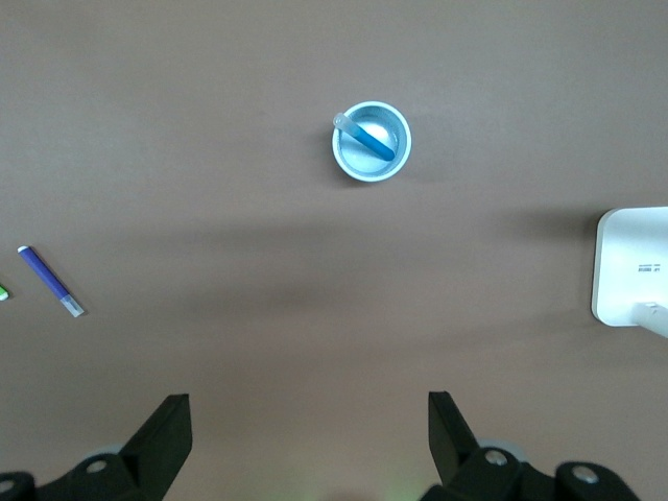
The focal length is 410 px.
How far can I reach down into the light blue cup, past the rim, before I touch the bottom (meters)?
~0.09 m.
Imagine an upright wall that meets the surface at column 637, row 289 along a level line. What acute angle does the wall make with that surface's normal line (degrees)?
~1 deg.
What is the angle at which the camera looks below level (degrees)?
~78 deg.
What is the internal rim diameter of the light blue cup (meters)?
~0.08 m.
